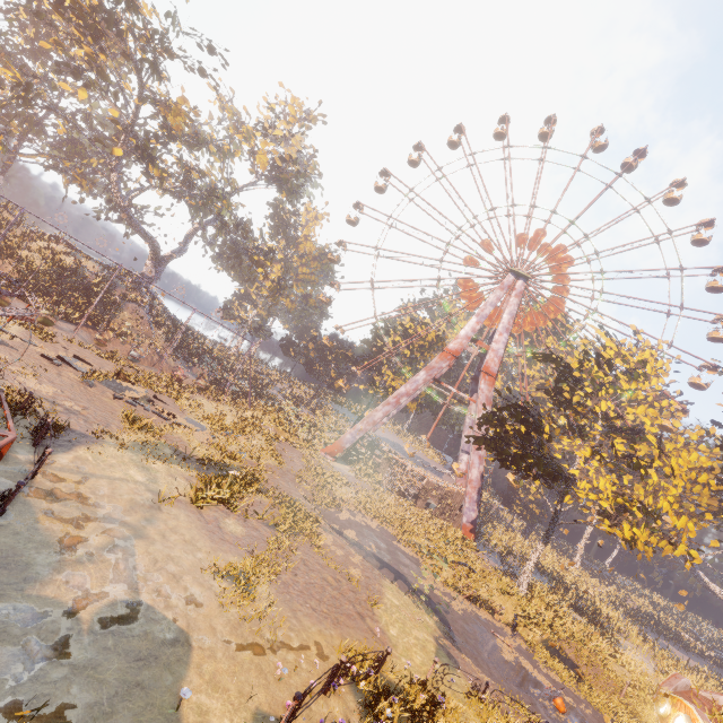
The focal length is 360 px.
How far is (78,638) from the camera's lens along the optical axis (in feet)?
22.1

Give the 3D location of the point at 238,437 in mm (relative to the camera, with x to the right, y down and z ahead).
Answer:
(-8233, 5122, 24281)

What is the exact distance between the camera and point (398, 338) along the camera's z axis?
5075 centimetres

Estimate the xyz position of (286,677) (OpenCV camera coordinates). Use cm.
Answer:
(-175, 737, 844)

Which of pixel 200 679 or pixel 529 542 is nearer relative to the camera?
pixel 200 679

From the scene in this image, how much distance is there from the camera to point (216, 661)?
25.8ft

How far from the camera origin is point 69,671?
6.15m

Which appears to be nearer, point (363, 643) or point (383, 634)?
point (363, 643)

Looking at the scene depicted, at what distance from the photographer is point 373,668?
9727 mm

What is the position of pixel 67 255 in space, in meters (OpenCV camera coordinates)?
(-27.07, -9.72, 33.25)

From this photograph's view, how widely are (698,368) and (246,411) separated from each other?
46.8m

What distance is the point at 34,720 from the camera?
17.5ft

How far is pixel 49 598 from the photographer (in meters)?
7.13

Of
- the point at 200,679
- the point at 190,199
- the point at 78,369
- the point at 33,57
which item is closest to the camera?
the point at 200,679

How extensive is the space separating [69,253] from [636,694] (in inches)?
2098

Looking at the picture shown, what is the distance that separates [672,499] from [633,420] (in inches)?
1592

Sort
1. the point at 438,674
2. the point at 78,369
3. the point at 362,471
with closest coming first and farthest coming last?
the point at 438,674
the point at 78,369
the point at 362,471

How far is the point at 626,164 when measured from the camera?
42125 millimetres

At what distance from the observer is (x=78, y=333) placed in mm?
27703

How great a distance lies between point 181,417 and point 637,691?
99.9 feet

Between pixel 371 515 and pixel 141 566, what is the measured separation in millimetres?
19039

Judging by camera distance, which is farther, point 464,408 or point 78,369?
point 464,408

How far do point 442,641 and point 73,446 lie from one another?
15880 millimetres
